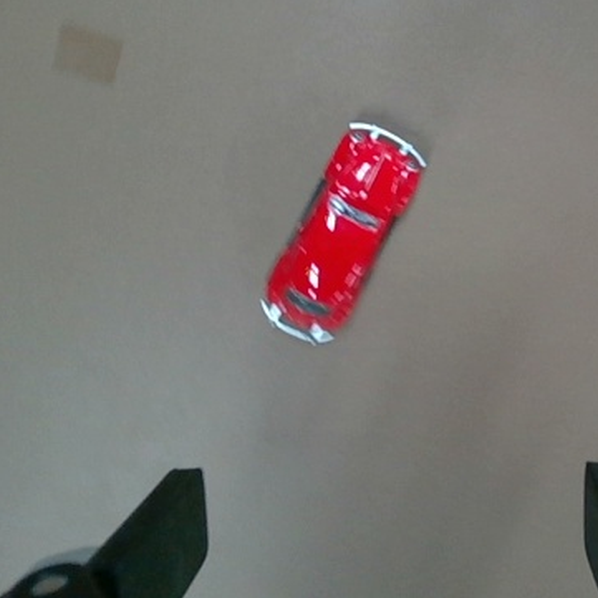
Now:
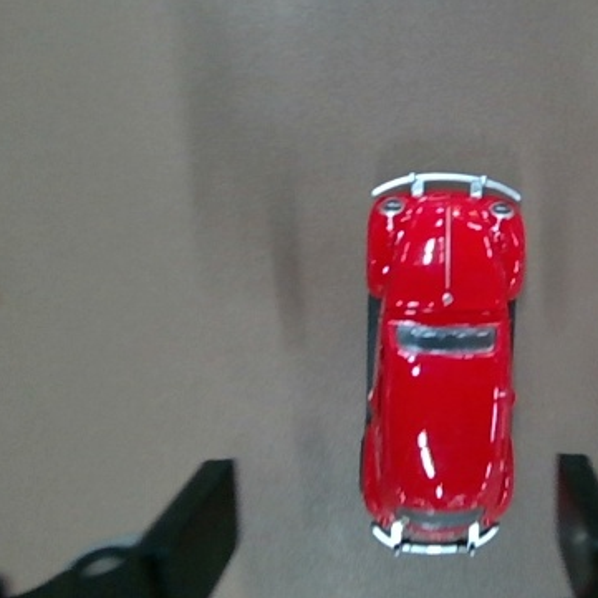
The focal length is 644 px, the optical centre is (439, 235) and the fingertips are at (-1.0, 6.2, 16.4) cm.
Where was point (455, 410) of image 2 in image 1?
[341, 254]
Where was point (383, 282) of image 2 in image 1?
[334, 173]
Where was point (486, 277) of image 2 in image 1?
[387, 196]
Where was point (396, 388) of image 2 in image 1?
[317, 228]
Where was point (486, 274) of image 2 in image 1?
[388, 194]
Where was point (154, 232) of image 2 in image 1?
[220, 90]
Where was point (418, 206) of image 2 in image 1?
[370, 144]
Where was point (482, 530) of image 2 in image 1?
[322, 334]
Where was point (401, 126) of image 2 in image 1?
[380, 97]
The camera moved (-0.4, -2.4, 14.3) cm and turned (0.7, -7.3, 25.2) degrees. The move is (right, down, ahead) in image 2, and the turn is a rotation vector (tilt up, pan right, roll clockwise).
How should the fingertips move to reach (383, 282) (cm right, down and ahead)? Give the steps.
Same point in image 1: (334, 173)
Lens distortion: small
Without the rotation = (334, 173) rotated by (-0.7, 7.3, -25.2) degrees = (400, 214)
Parallax in y = 214 − 282 = -68 px
Pixels from centre = 214 − 235 = -21 px
Depth = (focal length × move down − pixels from centre × move ahead) / parallax = (644 × (-2.4) − (-21) × 14.3) / (-68) = (-1545.6 − (-300.3)) / (-68) = -1245.3 / (-68) = 18.3 cm
Right of the camera = (x − centre x) × depth / focal length = (383 − 439) × 18.3 / 644 = -1.6 cm
Down from the camera = (y − centre y) × depth / focal length = (282 − 235) × 18.3 / 644 = 1.3 cm
Offset = (right, down, depth) − fingertips = (-1.6, 1.3, 18.3) − (-1.0, 6.2, 16.4) = (-0.6, -4.9, 1.9) cm
Between the fingers? no
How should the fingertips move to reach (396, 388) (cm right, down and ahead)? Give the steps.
Same point in image 1: (317, 228)
Lens distortion: small
Without the rotation = (317, 228) rotated by (-0.7, 7.3, -25.2) degrees = (408, 270)
Parallax in y = 270 − 388 = -118 px
Pixels from centre = 270 − 235 = 35 px
Depth = (focal length × move down − pixels from centre × move ahead) / parallax = (644 × (-2.4) − 35 × 14.3) / (-118) = (-1545.6 − 500.5) / (-118) = -2046.1 / (-118) = 17.3 cm
Right of the camera = (x − centre x) × depth / focal length = (396 − 439) × 17.3 / 644 = -1.2 cm
Down from the camera = (y − centre y) × depth / focal length = (388 − 235) × 17.3 / 644 = 4.1 cm
Offset = (right, down, depth) − fingertips = (-1.2, 4.1, 17.3) − (-1.0, 6.2, 16.4) = (-0.2, -2.1, 0.9) cm
Between the fingers? no
